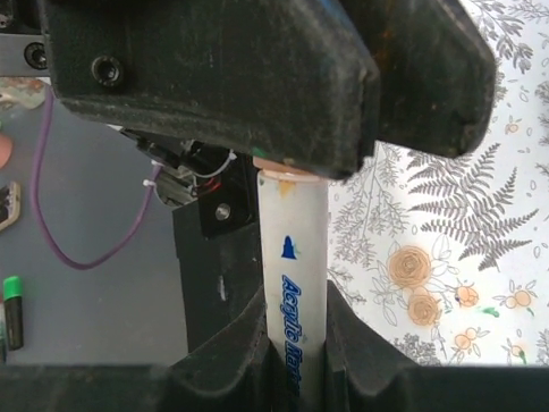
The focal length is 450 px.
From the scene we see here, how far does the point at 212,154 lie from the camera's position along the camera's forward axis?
0.511m

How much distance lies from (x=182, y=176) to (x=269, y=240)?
1.658ft

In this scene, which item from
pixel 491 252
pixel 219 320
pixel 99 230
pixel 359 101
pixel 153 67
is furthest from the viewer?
pixel 99 230

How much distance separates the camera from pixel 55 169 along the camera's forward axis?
72.5 centimetres

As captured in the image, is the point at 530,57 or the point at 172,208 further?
the point at 172,208

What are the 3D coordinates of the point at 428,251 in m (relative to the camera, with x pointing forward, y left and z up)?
(0.400, -0.142, -0.042)

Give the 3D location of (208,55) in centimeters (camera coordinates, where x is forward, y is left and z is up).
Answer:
(7.1, 1.0, 2.3)

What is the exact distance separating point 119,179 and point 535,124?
1.704 feet

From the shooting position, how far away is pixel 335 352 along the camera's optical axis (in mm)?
84

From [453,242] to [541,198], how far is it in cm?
8.3

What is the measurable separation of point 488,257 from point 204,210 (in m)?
0.319

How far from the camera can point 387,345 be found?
0.087 m

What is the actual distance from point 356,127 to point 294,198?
1.23 inches

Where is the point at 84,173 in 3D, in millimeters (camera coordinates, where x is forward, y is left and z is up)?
(686, 283, 48)

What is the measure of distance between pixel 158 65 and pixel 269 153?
0.036m

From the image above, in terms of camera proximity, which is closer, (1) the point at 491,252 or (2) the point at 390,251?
(1) the point at 491,252

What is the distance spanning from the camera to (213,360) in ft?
0.262

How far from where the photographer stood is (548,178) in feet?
1.213

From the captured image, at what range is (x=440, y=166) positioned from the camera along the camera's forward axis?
421 mm

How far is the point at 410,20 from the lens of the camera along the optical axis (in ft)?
0.205

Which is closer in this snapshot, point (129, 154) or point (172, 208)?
point (172, 208)

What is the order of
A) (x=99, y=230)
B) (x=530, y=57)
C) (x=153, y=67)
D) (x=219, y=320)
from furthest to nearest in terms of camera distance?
(x=99, y=230), (x=219, y=320), (x=530, y=57), (x=153, y=67)

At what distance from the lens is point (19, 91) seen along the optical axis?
772mm
